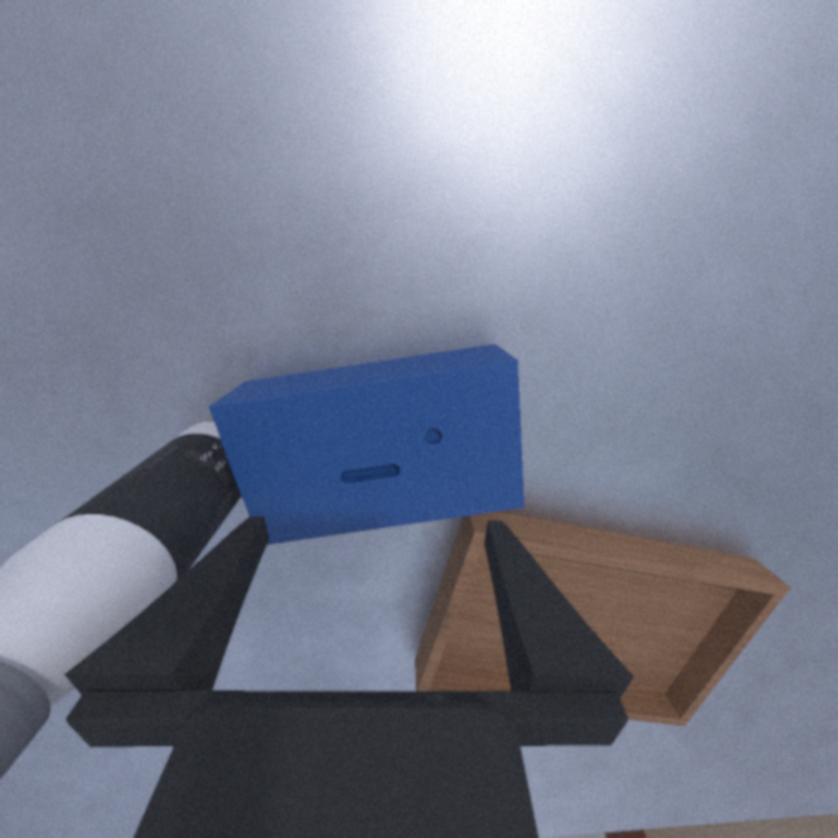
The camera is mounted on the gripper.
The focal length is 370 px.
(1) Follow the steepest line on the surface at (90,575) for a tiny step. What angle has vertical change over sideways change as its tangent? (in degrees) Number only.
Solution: 73
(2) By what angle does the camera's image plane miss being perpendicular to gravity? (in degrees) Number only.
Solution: 21
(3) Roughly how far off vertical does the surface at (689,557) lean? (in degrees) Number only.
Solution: 0
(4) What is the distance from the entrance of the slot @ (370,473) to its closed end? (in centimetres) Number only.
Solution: 0.6
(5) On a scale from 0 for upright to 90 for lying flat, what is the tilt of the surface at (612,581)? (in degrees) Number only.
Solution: 90
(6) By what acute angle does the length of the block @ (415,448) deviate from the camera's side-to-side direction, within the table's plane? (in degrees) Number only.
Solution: 8
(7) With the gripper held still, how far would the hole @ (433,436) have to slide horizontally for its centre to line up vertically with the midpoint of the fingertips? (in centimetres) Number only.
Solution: 3.0
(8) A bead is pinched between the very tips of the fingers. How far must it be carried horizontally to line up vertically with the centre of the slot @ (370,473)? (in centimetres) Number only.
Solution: 0.6
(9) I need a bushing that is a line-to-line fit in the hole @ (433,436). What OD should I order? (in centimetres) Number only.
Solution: 0.8
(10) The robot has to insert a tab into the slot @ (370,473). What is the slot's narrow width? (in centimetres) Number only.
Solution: 0.6
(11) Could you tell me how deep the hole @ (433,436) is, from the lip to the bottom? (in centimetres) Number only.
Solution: 0.4
